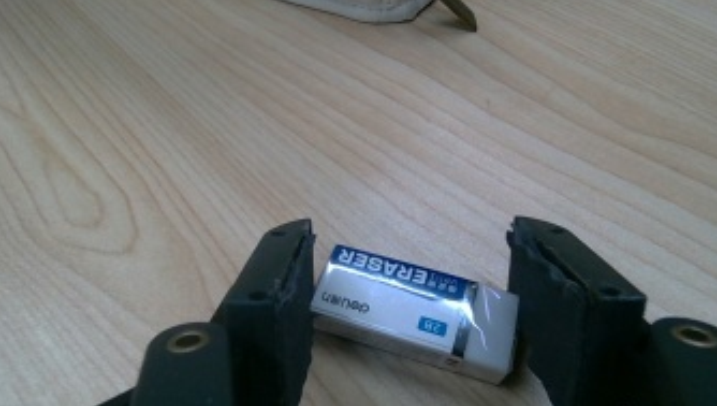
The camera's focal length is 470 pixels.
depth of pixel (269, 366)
Approx. 6.7 cm

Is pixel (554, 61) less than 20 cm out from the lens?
Yes

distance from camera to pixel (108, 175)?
Approx. 13.4 cm

